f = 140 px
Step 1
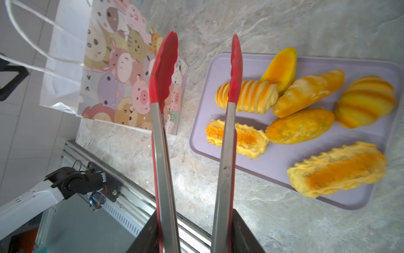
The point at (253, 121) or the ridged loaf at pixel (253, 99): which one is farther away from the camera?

point at (253, 121)

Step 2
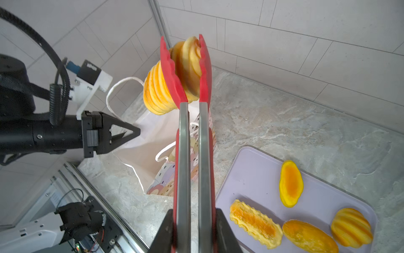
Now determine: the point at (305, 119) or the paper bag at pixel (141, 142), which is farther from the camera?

point at (305, 119)

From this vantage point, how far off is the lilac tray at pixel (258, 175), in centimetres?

47.1

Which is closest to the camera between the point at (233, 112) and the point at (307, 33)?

point at (307, 33)

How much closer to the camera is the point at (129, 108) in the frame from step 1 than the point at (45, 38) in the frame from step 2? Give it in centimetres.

15.2

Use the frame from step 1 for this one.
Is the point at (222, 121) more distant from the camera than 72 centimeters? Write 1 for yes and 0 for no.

0

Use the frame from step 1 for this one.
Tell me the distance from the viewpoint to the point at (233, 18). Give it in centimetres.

39.9

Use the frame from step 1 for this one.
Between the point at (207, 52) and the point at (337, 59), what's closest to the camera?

point at (337, 59)

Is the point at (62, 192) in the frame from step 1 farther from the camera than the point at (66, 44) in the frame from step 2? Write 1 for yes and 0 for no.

0

